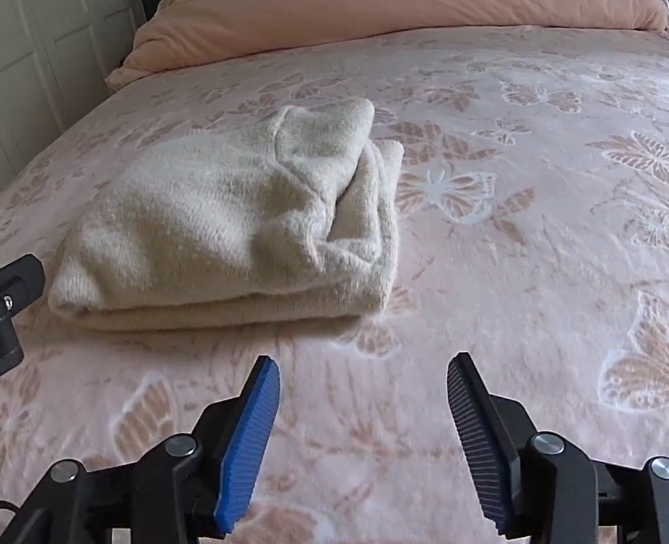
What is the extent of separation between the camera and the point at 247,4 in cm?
82.4

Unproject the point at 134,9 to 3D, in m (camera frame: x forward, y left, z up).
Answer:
(1.553, 1.010, 1.276)

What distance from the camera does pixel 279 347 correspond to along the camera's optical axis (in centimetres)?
22.9

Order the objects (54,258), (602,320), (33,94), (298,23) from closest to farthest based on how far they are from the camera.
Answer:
1. (602,320)
2. (54,258)
3. (298,23)
4. (33,94)

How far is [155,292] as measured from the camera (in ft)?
0.741

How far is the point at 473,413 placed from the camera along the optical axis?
91 mm

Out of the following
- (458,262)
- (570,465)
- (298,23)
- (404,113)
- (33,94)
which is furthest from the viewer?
(33,94)

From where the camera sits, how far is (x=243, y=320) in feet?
0.768

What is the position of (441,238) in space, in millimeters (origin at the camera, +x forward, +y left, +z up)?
(279, -74, 23)

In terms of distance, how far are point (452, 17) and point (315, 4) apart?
32.5 cm

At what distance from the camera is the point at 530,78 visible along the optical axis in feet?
1.693

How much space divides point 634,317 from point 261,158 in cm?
27.0

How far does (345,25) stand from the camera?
32.30 inches

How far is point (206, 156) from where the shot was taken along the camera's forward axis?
0.992ft

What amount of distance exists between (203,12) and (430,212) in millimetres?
909

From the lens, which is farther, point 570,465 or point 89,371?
point 89,371

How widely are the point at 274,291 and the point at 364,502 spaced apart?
0.381 ft

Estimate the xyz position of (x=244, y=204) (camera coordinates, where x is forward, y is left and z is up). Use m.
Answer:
(0.251, 0.056, 0.042)

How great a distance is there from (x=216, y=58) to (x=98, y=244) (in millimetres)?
811

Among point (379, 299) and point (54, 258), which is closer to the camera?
point (379, 299)

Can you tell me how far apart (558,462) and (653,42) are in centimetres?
123.2

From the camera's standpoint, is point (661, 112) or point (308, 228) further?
point (661, 112)

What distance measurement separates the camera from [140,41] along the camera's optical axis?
904 mm
